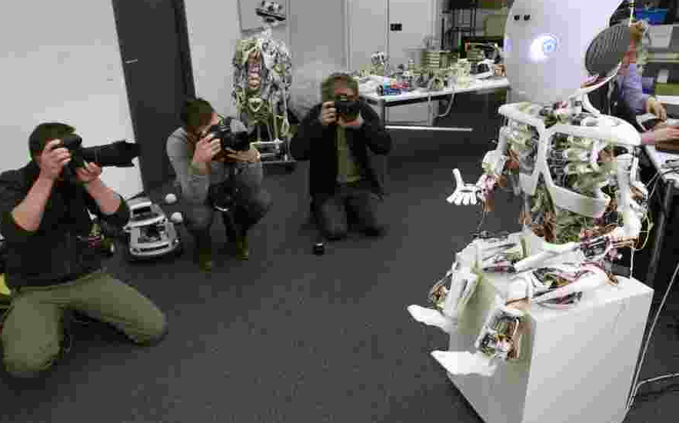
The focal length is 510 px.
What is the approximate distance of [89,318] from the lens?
92.8 inches

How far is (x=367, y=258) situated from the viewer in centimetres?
283

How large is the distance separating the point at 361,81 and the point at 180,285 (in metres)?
2.32

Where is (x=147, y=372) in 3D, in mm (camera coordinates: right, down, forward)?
(-745, 625, 2040)

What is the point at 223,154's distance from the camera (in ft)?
8.70

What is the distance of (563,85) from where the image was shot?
4.29 feet

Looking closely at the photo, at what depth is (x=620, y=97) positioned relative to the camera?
2616 mm

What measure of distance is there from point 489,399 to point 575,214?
26.1 inches

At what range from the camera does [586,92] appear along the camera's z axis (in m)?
1.38

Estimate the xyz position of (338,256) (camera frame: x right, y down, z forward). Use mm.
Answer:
(-3, 250, 2865)

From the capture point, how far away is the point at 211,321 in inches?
92.4

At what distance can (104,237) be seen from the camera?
273cm

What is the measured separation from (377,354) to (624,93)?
73.2 inches

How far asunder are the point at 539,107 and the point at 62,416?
190cm

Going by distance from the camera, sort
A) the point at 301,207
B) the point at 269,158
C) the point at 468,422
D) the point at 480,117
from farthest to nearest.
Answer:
the point at 480,117, the point at 269,158, the point at 301,207, the point at 468,422

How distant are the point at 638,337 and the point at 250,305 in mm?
1614

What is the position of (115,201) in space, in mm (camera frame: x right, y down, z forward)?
(-910, -40, 2128)

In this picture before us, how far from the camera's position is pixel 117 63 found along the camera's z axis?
3471 mm

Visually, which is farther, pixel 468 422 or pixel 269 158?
pixel 269 158

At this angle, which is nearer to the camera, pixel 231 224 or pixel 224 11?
pixel 231 224

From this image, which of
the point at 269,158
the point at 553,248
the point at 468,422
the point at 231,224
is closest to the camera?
the point at 553,248

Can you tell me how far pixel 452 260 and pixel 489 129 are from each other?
111 inches

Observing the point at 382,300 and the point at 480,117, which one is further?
the point at 480,117
